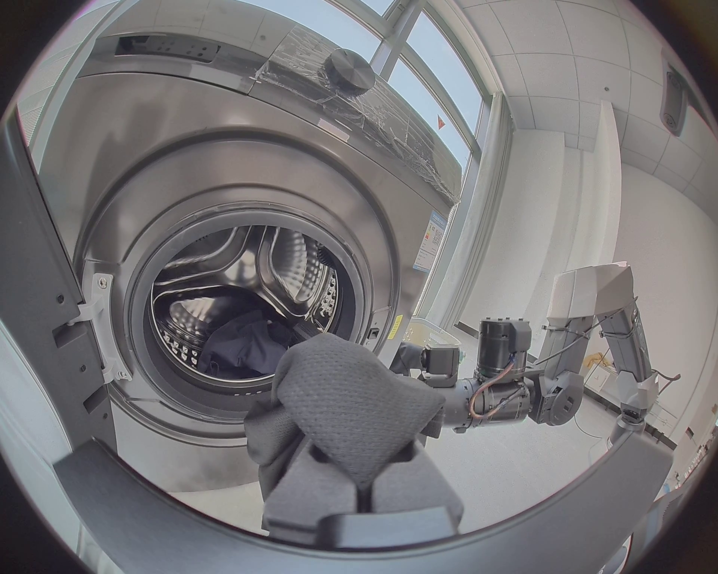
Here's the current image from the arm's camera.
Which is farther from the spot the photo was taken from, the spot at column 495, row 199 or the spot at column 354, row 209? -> the spot at column 495, row 199
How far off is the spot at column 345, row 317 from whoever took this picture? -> ~12.7 inches
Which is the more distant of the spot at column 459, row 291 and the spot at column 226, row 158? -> the spot at column 459, row 291
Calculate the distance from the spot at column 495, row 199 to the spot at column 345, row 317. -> ~92.3 inches
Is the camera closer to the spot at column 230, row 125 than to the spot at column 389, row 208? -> yes
